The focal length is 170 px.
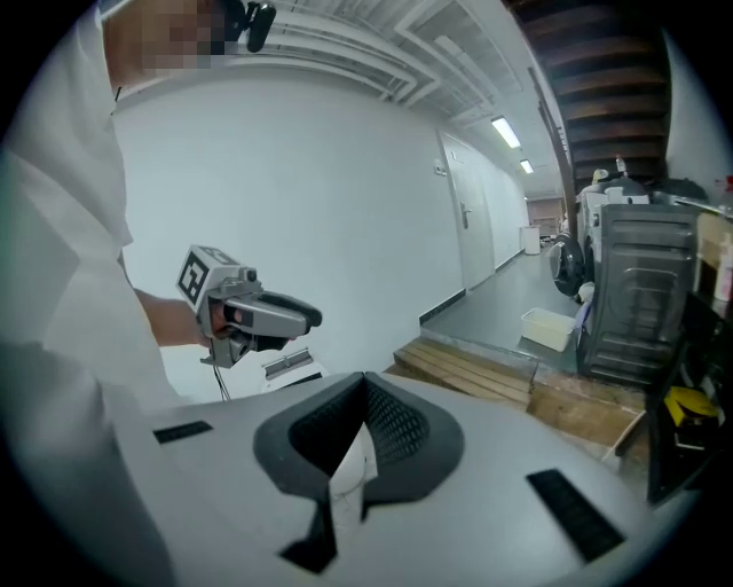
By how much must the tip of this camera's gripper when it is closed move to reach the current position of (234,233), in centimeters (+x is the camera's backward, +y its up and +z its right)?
(-66.8, 36.7, -71.4)

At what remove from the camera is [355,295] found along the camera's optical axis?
119.7cm

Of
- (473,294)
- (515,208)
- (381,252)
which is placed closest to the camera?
(381,252)

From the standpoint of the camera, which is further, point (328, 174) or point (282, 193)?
point (328, 174)

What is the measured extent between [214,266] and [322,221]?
3.187ft

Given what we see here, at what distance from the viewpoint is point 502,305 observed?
1536 mm

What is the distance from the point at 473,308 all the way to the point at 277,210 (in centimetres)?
190.6

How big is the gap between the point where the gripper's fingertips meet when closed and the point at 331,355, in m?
1.137

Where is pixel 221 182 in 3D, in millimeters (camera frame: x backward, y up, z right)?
(-691, 601, -806)

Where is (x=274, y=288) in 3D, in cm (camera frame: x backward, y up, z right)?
(-92.2, 1.7, -53.4)

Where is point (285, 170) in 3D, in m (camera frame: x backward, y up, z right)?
(-0.868, 0.737, -0.496)

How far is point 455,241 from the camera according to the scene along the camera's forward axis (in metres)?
1.812

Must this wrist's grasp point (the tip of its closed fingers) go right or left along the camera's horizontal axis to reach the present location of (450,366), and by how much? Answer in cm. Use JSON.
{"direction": "right", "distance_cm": 60.3}

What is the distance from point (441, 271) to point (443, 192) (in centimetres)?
88.8

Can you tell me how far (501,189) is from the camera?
275.7cm

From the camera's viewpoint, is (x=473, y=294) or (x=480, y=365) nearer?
(x=480, y=365)

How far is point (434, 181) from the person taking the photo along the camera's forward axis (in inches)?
61.57

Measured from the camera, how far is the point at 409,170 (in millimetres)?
1370

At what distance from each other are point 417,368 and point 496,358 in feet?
1.884

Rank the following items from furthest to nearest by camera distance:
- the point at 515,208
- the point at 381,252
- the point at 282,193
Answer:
the point at 515,208, the point at 381,252, the point at 282,193

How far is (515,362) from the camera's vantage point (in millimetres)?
870

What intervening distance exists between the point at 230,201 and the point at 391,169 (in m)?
1.204

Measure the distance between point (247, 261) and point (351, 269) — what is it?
636 mm

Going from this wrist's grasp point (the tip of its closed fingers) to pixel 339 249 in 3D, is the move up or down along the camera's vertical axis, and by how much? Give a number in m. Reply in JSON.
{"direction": "up", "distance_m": 0.328}

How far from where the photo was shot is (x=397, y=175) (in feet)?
4.279

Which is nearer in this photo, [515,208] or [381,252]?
[381,252]

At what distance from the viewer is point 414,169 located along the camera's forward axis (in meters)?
1.397
